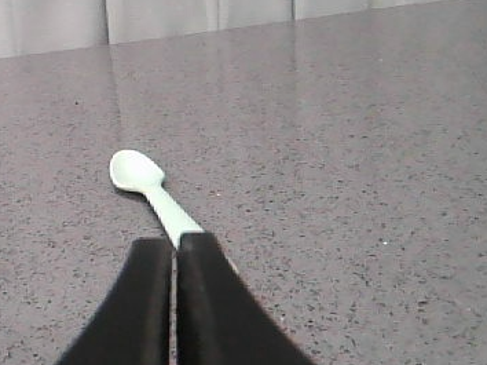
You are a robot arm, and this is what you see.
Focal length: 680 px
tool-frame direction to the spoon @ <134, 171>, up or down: down
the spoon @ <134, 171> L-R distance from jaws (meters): left by 0.017
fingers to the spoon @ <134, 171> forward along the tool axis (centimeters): 29.2
